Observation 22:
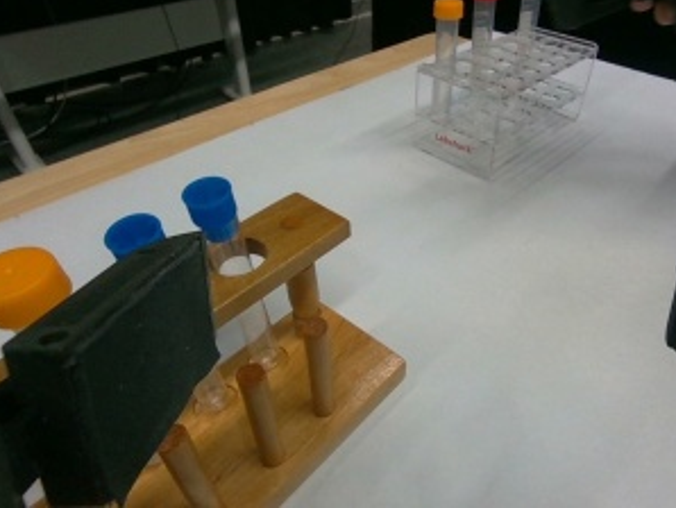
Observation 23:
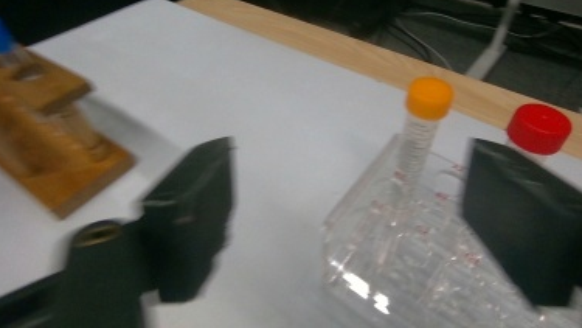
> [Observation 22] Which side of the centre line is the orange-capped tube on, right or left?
Left.
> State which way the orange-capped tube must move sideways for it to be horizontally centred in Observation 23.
Left.
